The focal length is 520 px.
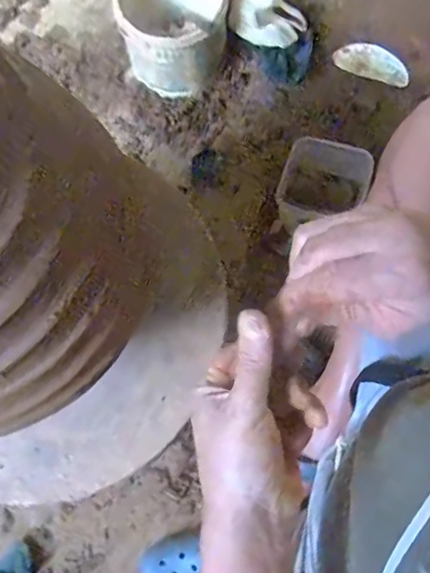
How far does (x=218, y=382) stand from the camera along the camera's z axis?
352 mm

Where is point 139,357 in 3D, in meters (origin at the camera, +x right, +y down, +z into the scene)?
(-0.081, 0.078, 0.565)

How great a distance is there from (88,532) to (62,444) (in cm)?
30.7

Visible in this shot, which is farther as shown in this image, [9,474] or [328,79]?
[328,79]

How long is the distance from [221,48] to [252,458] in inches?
31.98

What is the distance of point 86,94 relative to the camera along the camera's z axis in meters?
0.954

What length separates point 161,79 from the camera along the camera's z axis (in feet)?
3.073

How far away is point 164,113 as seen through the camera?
3.121 ft

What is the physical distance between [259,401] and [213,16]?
2.708ft

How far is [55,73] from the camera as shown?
0.975 m

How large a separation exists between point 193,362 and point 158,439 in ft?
0.290

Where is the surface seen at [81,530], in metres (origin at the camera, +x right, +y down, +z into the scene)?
(-0.197, 0.364, 0.763)

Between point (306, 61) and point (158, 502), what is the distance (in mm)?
778

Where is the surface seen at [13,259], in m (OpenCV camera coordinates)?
(-0.108, -0.013, 0.289)

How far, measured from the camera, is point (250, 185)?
90.6 centimetres

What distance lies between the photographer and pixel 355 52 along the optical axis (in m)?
0.950

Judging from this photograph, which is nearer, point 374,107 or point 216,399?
point 216,399

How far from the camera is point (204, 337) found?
55.3 cm

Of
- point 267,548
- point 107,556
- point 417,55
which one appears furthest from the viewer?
point 417,55

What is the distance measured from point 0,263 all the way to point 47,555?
63.5 centimetres

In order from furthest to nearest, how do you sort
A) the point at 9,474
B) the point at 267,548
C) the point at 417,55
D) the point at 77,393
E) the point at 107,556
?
the point at 417,55, the point at 107,556, the point at 9,474, the point at 77,393, the point at 267,548

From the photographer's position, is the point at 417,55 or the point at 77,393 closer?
the point at 77,393

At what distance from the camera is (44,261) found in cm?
30.3
